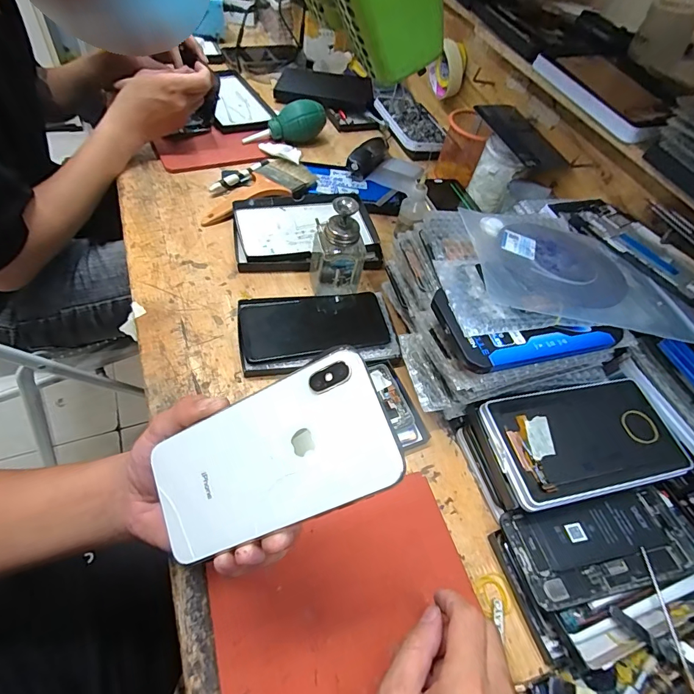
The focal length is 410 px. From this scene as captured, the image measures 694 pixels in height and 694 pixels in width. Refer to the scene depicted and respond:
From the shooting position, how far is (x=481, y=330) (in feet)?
1.132

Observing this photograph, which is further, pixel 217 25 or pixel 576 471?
pixel 217 25

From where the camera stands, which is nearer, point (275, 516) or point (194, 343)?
point (275, 516)

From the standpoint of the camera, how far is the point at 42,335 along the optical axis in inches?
24.58

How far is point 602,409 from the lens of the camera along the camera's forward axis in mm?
409

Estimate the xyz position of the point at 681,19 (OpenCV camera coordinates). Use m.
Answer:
(0.371, -0.363, 0.459)

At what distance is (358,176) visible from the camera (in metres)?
0.645

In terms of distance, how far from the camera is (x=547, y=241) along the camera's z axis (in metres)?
0.403

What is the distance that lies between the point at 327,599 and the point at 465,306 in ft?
0.861

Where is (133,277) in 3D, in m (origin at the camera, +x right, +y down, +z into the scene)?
(-0.250, -0.081, 0.484)

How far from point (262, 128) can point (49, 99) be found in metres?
0.388

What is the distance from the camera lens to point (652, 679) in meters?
0.313

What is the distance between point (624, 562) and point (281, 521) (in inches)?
12.11

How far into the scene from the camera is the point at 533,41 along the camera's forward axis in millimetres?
514

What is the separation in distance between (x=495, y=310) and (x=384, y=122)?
0.540m

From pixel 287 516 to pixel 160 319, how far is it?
32.8cm

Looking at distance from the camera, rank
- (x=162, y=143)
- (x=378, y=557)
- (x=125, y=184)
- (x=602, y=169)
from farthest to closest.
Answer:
1. (x=162, y=143)
2. (x=125, y=184)
3. (x=602, y=169)
4. (x=378, y=557)

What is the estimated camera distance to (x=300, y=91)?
773 millimetres

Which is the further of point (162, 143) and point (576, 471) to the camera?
point (162, 143)

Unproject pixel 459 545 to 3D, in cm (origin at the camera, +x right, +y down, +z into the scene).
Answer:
(10.0, 17.7, 37.0)

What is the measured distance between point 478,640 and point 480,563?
11.4 centimetres

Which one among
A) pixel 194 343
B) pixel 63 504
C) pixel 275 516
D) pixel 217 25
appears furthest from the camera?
pixel 217 25

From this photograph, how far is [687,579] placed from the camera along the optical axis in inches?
13.51
